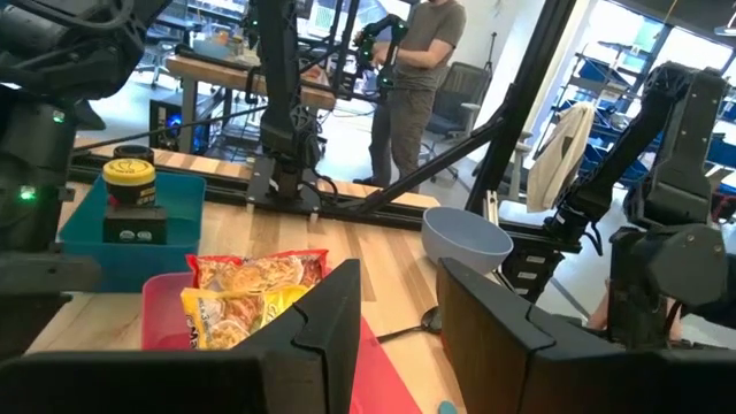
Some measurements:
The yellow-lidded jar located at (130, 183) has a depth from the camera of 409 millimeters.
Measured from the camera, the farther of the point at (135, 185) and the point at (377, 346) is the point at (135, 185).
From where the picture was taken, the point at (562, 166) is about 2286 millimeters away.
